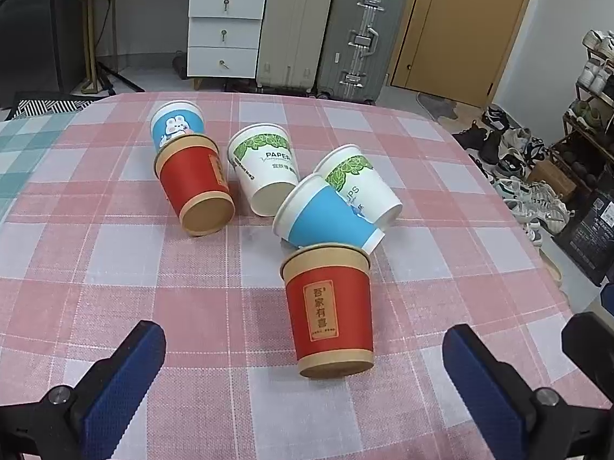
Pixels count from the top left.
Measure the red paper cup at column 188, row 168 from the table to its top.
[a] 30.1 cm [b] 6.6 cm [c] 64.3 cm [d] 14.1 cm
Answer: b
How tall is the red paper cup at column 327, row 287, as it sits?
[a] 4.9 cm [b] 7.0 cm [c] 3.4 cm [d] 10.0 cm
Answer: b
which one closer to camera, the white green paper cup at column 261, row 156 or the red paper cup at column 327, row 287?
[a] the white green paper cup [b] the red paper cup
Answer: b
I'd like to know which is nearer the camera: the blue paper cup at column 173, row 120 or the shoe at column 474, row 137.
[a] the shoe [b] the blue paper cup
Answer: b
